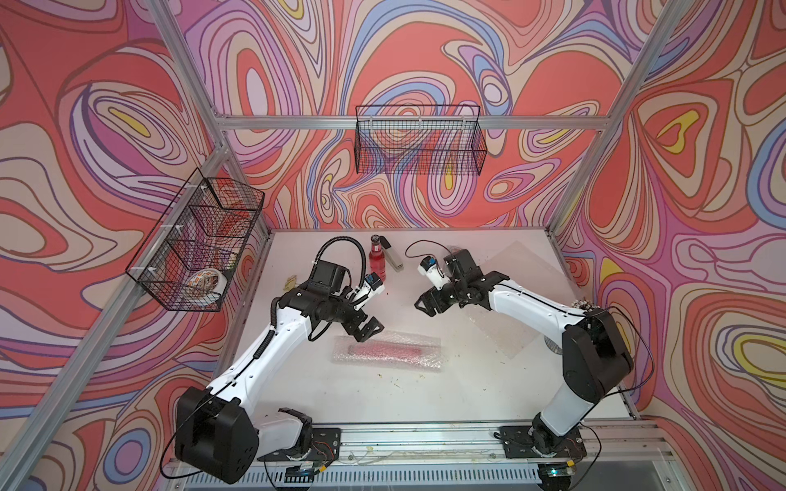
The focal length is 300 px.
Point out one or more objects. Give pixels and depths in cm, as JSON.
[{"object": "patterned bowl in basket", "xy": [206, 285], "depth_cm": 73.2}]
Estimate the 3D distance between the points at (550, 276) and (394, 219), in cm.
63.0
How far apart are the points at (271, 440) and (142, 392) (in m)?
0.353
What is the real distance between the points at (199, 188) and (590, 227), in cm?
121.2
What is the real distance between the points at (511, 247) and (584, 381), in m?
0.755
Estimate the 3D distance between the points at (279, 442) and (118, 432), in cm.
33.0
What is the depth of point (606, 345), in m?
0.506
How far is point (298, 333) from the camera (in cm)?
53.3
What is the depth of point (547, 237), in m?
1.214
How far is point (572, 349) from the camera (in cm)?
46.4
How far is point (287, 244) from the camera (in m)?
1.254
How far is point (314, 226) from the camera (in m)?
1.258
